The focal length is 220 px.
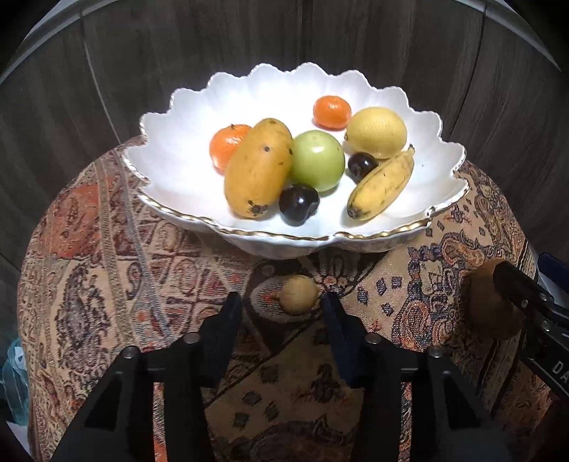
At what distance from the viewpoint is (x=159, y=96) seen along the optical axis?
0.285m

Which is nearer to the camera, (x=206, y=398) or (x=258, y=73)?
(x=206, y=398)

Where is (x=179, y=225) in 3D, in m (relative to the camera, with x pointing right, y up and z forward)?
(-0.053, 0.008, 0.103)

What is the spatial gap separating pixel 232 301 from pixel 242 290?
0.094ft

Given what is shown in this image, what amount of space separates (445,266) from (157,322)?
21.7 centimetres

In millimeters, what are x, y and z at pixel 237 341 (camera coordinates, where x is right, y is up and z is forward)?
(-26, -58, 116)

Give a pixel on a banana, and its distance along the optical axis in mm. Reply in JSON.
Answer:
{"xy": [382, 185], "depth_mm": 134}

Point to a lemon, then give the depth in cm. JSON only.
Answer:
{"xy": [375, 132], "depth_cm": 16.5}

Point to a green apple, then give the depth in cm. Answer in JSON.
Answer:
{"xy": [318, 160], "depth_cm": 14.4}

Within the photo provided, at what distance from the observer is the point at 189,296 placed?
13.1 cm

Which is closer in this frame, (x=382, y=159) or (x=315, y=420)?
(x=315, y=420)

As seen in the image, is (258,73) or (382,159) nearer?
(382,159)

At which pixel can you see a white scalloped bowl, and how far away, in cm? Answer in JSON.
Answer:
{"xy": [171, 167], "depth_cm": 15.0}

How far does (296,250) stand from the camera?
8.7cm

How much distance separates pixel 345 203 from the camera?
16.7 cm

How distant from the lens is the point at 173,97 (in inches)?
6.90

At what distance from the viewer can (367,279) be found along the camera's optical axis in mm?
139

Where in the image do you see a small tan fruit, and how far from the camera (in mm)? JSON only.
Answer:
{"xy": [298, 294], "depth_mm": 117}

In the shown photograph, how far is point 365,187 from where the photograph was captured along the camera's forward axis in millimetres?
133

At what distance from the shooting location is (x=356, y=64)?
311 millimetres

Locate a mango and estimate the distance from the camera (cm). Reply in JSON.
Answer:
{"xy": [258, 171], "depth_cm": 12.4}

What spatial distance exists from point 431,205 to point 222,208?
140mm

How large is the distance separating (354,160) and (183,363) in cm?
18.1
